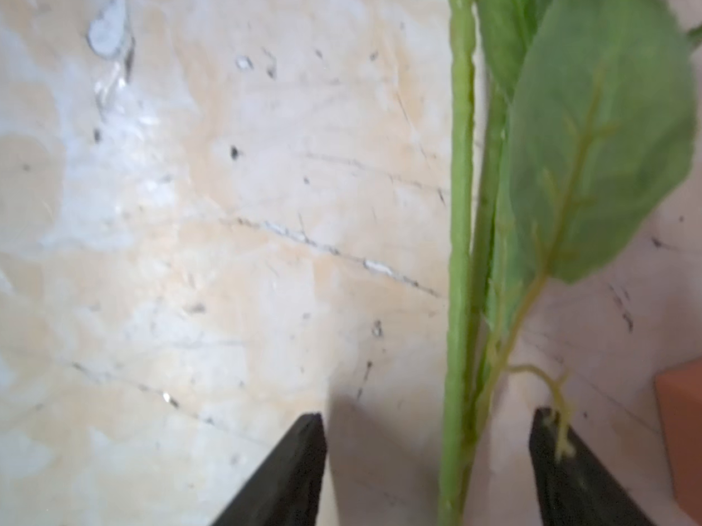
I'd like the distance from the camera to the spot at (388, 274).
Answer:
112mm
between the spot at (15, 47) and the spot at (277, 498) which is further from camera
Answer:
the spot at (15, 47)
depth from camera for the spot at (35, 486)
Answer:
123mm
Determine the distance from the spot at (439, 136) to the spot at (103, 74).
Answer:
92mm
